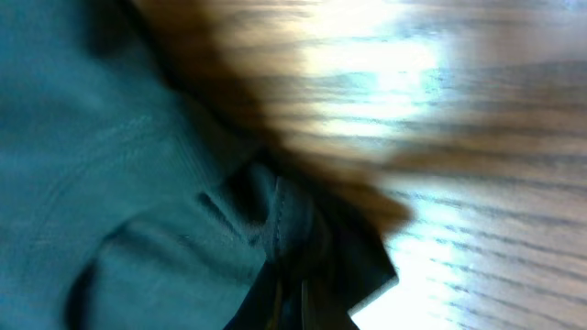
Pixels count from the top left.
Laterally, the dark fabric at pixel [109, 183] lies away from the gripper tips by 8 centimetres to the left.
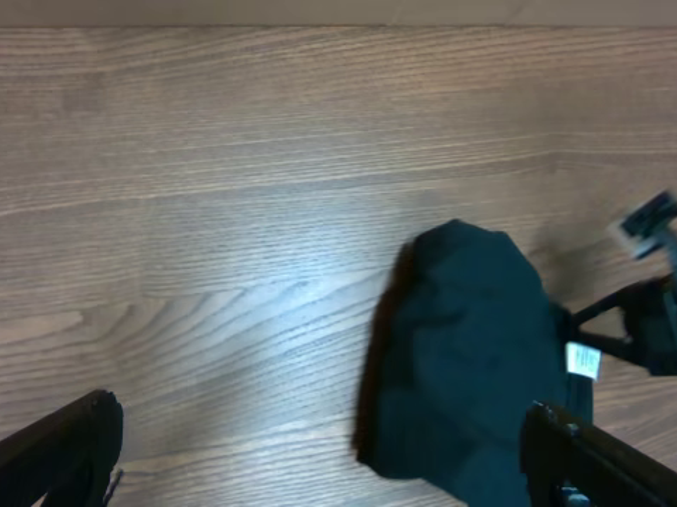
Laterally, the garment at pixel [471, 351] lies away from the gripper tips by 12 centimetres to the right.
